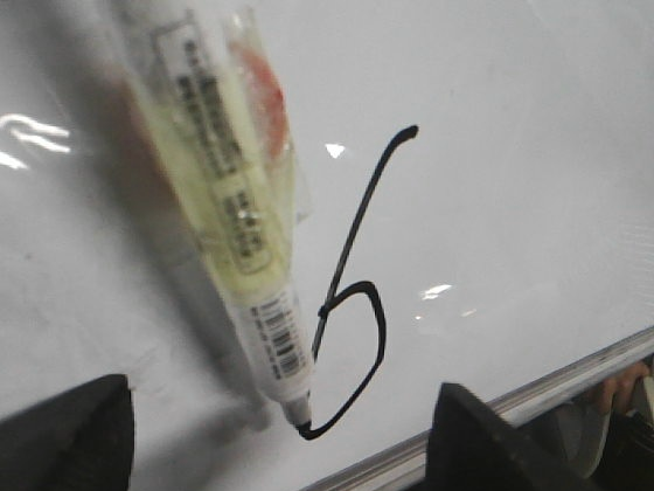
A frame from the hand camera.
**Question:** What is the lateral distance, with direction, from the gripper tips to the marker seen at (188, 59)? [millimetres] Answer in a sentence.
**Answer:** It comes to 17 millimeters left.

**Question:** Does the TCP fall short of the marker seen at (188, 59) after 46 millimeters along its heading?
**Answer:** no

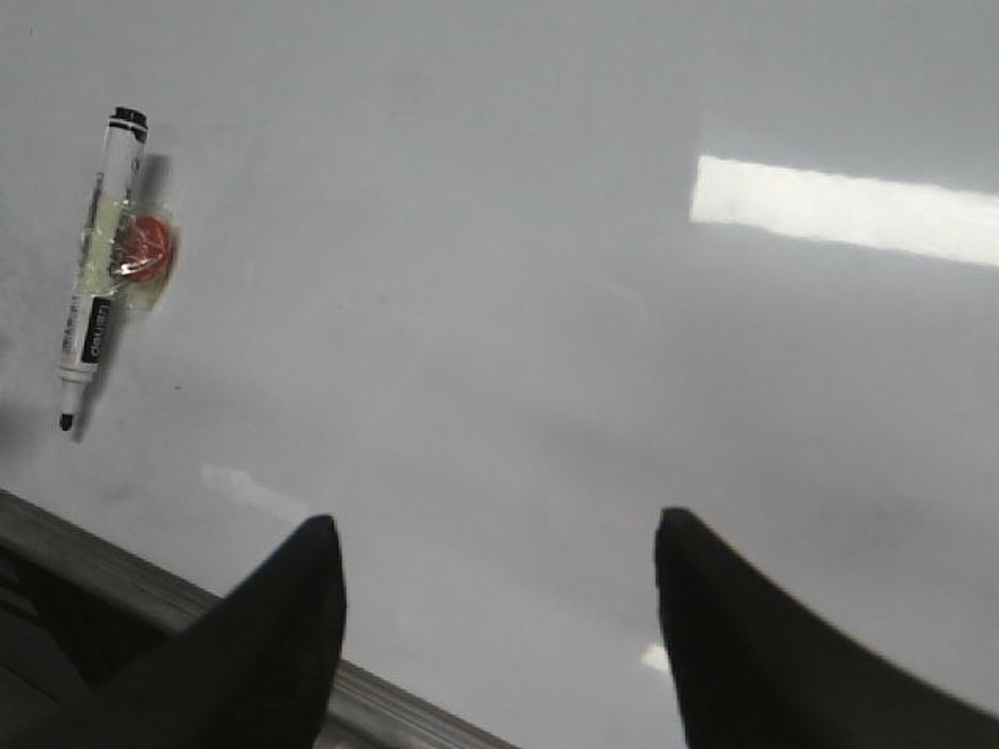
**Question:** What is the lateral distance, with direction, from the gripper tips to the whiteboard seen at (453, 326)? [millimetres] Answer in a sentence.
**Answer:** It comes to 19 millimeters left.

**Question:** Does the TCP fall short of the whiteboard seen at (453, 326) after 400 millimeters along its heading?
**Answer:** no

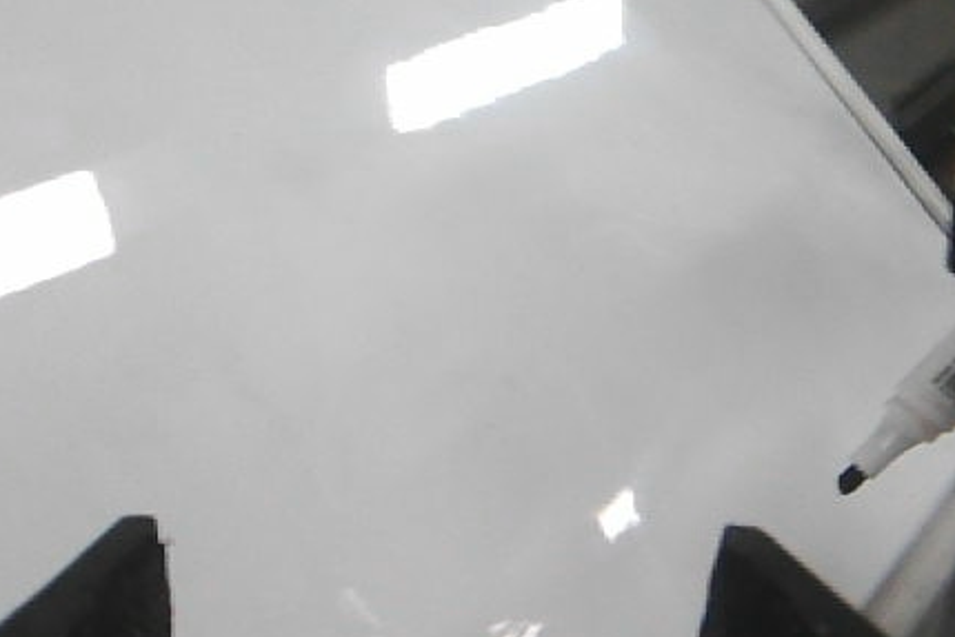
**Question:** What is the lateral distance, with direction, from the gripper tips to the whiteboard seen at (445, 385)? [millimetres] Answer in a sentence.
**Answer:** It comes to 4 millimeters right.

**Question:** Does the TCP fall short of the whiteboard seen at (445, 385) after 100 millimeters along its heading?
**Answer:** yes

